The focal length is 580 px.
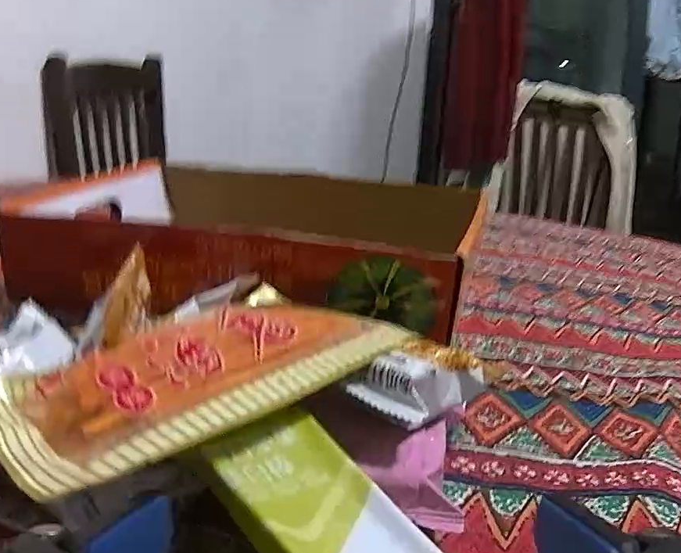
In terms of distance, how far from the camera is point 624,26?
1.835 m

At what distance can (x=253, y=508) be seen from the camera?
159 millimetres

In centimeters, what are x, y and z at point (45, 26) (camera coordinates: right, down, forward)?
(-56.1, -50.1, 94.6)

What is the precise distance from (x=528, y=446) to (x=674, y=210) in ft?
11.920

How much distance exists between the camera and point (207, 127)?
5.582 feet

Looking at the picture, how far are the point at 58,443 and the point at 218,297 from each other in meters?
0.114

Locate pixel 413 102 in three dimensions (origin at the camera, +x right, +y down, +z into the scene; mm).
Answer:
(250, -617, 1984)

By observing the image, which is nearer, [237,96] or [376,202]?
[376,202]

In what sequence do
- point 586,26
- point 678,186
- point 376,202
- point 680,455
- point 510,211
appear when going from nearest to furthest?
1. point 680,455
2. point 376,202
3. point 510,211
4. point 586,26
5. point 678,186

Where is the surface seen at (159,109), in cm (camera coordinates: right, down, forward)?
(-43.6, -41.7, 133.6)

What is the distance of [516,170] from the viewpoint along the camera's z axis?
5.416ft

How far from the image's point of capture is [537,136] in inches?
64.16

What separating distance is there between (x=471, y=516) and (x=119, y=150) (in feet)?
3.995

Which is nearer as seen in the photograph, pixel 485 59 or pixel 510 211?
pixel 485 59

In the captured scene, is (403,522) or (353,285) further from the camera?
(353,285)

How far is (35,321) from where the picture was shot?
0.255 metres

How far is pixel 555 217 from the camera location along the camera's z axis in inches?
65.67

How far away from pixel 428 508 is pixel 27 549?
157 mm

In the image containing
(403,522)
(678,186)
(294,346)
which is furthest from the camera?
(678,186)

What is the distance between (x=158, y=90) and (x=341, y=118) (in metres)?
0.846

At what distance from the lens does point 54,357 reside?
0.233 meters

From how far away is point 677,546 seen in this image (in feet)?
0.243

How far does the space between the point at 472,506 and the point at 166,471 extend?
118 millimetres
